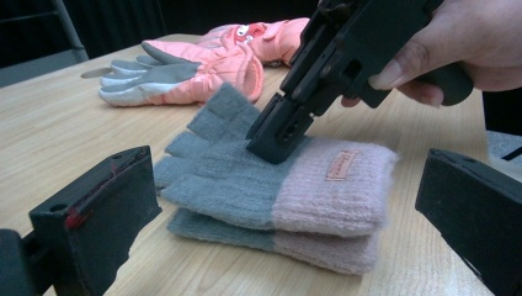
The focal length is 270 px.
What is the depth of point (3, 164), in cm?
23.6
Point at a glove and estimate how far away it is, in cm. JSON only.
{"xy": [179, 77], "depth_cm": 29.7}
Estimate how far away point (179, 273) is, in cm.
14.3
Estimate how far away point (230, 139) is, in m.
0.191
